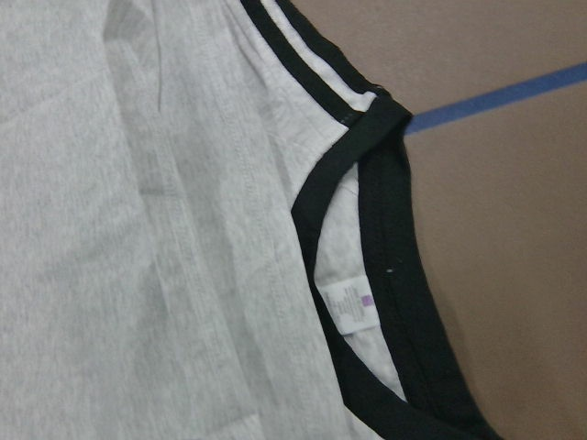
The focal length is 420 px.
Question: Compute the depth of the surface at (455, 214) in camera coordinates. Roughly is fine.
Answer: 22 centimetres

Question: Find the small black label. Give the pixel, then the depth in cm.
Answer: I can't spot any small black label.

